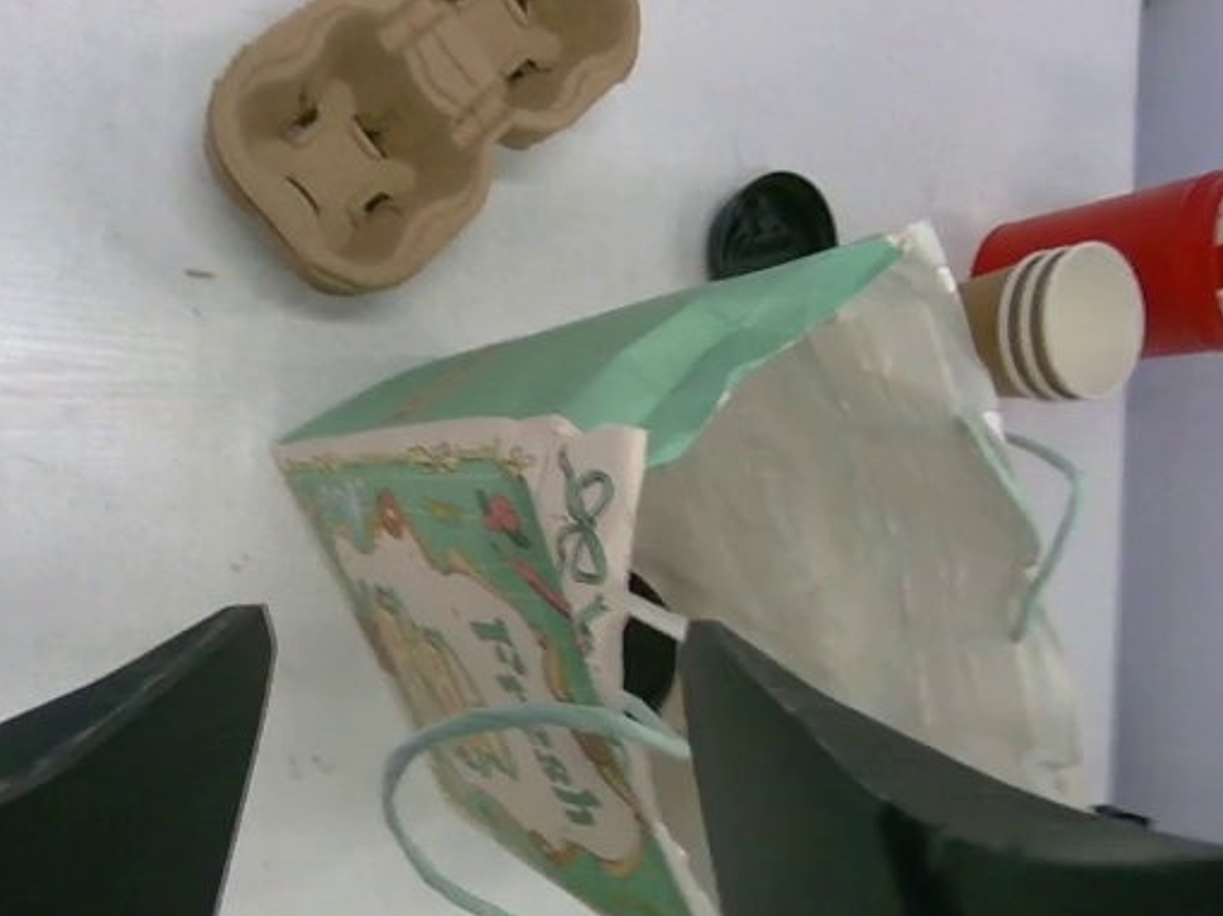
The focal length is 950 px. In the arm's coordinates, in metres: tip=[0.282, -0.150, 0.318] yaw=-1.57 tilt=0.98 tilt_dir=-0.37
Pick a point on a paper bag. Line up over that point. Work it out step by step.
Paper bag: at (766, 442)
Spot straight below the gripper: (176, 558)
Error right in the image ≈ 0.183 m
Error up in the image ≈ 0.048 m
Image right, in the arm's axes = (cos(yaw), sin(yaw)) = (cos(-1.57), sin(-1.57)) = (0.001, -1.000)
Image up, in the arm's axes = (-sin(yaw), cos(yaw)) = (1.000, 0.001)
Move = error right × image right + error up × image up = 0.183 × (0.001, -1.000) + 0.048 × (1.000, 0.001) = (0.048, -0.183) m
Goal = tip + move = (0.282, -0.150) + (0.048, -0.183) = (0.330, -0.333) m
Length of the move = √(0.048² + (-0.183)²) = 0.189 m
Lined up to begin with (within 0.02 m)? 0.189 ≥ 0.02, so no
